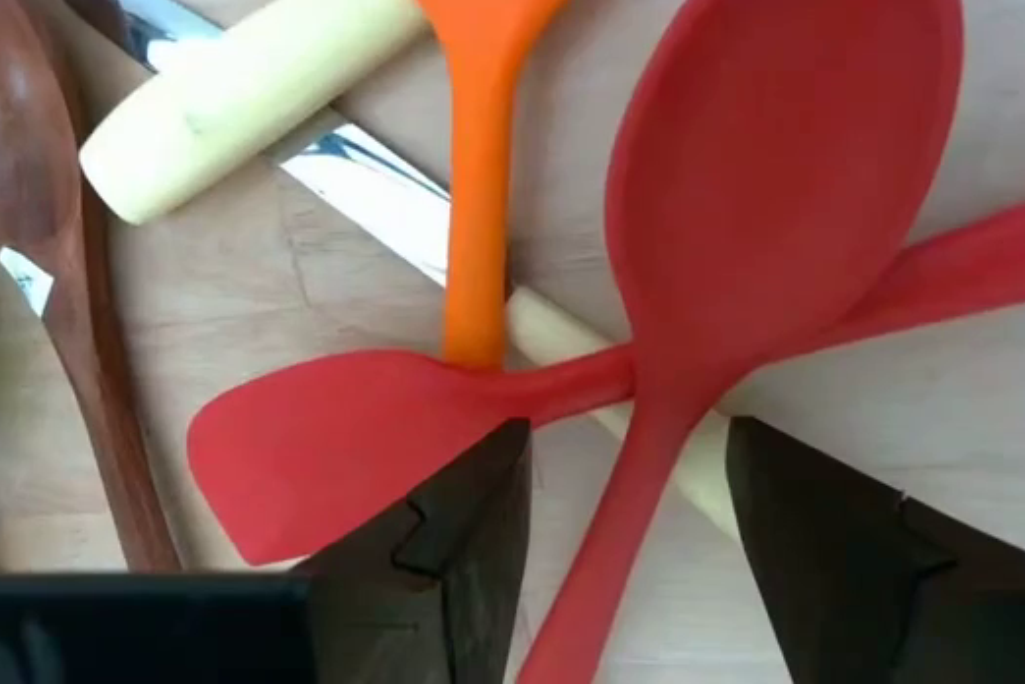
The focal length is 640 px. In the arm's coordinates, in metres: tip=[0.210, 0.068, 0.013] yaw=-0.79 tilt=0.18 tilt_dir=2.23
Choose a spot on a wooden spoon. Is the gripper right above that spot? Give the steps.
Wooden spoon: at (6, 164)
Going straight down, the gripper lands at: (631, 419)
Error right in the image ≈ -0.137 m
Error up in the image ≈ 0.043 m
Image right, in the arm's axes = (cos(yaw), sin(yaw)) = (cos(-0.79), sin(-0.79)) = (0.704, -0.710)
Image up, in the arm's axes = (-sin(yaw), cos(yaw)) = (0.710, 0.704)
Move = error right × image right + error up × image up = -0.137 × (0.704, -0.710) + 0.043 × (0.710, 0.704) = (-0.066, 0.128) m
New position = tip + move = (0.210, 0.068) + (-0.066, 0.128) = (0.144, 0.196) m
Distance to move = √((-0.066)² + 0.128²) = 0.144 m
Lined up (within 0.02 m)? 0.144 ≥ 0.02, so no
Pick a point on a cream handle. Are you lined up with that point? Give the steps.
Cream handle: at (224, 103)
Going straight down, the gripper lands at: (631, 419)
Error right in the image ≈ -0.079 m
Error up in the image ≈ 0.055 m
Image right, in the arm's axes = (cos(yaw), sin(yaw)) = (cos(-0.79), sin(-0.79)) = (0.704, -0.710)
Image up, in the arm's axes = (-sin(yaw), cos(yaw)) = (0.710, 0.704)
Move = error right × image right + error up × image up = -0.079 × (0.704, -0.710) + 0.055 × (0.710, 0.704) = (-0.017, 0.095) m
New position = tip + move = (0.210, 0.068) + (-0.017, 0.095) = (0.193, 0.163) m
Distance to move = √((-0.017)² + 0.095²) = 0.097 m
Lined up (within 0.02 m)? 0.097 ≥ 0.02, so no
